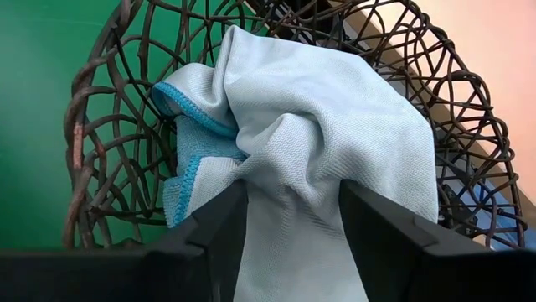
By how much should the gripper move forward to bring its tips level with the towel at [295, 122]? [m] about 0.011 m
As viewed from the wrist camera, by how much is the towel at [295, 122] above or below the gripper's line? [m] up by 0.028 m
